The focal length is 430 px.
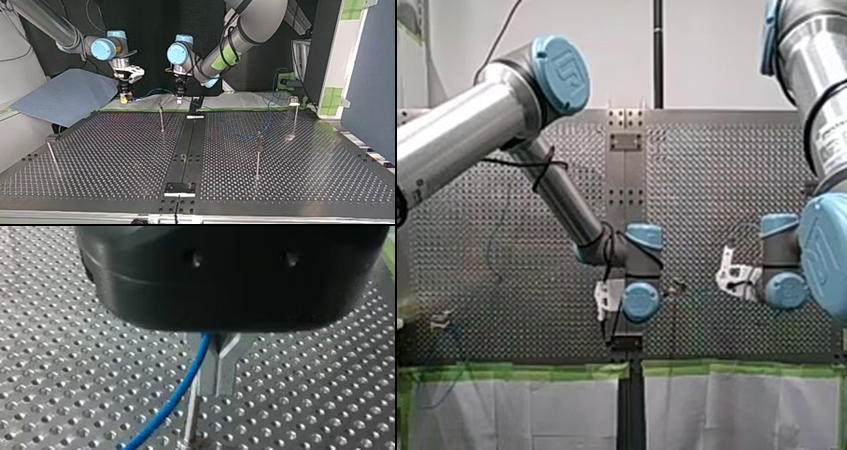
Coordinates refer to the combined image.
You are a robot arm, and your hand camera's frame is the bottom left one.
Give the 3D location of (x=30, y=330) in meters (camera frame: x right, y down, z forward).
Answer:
(-0.162, -0.008, 0.415)

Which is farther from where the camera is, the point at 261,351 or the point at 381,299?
the point at 381,299

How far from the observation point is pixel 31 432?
31.2 centimetres

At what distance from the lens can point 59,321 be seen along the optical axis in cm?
43.1

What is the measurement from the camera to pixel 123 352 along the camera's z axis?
402mm

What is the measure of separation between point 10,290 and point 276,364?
0.970 ft

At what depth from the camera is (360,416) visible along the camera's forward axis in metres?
0.369

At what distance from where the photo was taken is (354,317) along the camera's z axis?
50.8cm

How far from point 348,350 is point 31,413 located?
31.3cm

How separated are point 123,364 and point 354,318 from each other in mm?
278

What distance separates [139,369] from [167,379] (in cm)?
2.8

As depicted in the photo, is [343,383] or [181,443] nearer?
[181,443]

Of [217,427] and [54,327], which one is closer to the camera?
[217,427]

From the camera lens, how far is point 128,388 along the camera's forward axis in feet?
1.189

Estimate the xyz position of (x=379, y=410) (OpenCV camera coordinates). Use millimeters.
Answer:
(159, 64, 379)

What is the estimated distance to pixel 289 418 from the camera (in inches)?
14.18

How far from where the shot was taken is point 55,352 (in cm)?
39.1
